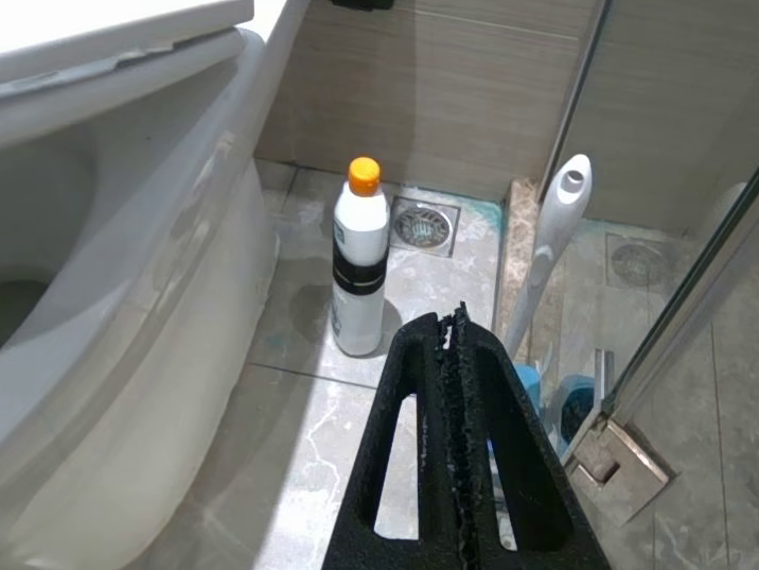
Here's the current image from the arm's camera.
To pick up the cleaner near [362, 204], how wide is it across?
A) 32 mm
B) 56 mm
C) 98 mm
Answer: B
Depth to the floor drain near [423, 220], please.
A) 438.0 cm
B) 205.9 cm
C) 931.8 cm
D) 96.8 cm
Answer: D
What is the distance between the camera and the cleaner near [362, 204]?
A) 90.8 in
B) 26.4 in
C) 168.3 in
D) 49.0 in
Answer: B
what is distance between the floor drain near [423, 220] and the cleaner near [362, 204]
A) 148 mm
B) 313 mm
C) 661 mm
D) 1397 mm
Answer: B
